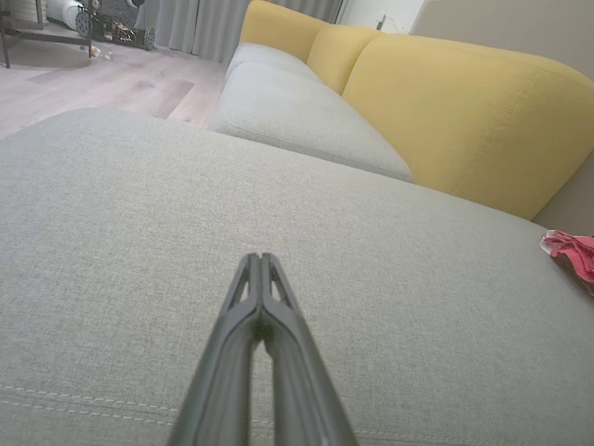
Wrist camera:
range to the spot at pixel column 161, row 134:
436 mm.
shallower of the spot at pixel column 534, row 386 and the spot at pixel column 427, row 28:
The spot at pixel column 534, row 386.
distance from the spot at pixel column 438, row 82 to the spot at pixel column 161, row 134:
857 mm.
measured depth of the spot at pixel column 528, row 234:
601 mm.
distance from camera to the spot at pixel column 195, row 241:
268 mm.
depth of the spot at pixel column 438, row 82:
958 mm.
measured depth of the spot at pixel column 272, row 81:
1139 mm.
